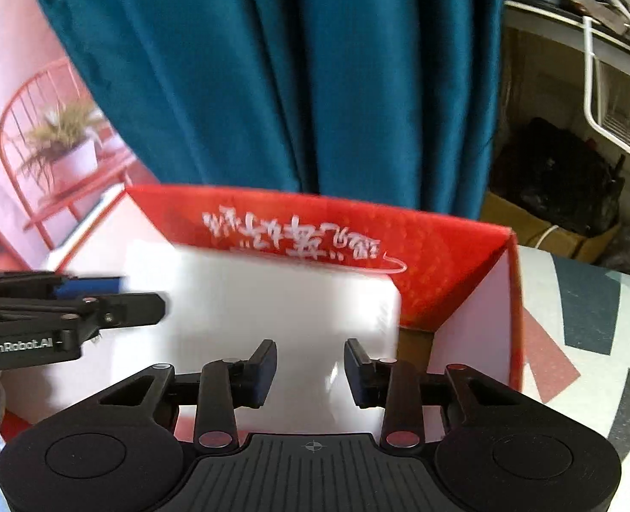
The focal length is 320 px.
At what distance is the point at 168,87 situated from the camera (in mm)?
288

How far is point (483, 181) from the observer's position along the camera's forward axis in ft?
1.195

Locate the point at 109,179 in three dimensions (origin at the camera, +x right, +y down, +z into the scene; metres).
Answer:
(-0.567, -0.218, 0.737)

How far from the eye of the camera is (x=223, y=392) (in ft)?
0.240

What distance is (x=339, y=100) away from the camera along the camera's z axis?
0.921ft

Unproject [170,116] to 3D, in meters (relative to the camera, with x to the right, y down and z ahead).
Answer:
(-0.176, -0.174, 0.339)

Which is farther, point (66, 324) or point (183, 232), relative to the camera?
point (183, 232)

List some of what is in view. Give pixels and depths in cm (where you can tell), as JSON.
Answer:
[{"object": "cardboard carton", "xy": [538, 229], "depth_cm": 49.5}, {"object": "case", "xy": [282, 296]}]

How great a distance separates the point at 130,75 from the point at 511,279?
407 millimetres

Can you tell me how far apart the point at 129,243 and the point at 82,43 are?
0.261m

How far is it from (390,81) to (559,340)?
27.8cm

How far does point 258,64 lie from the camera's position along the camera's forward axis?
26.0 cm

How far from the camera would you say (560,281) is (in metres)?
0.262

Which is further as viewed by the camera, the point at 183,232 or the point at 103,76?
the point at 103,76

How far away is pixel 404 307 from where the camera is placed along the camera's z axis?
0.736 feet

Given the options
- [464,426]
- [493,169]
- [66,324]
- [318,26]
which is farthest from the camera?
[493,169]

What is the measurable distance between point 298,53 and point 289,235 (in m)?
0.188

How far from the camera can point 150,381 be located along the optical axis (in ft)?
0.253
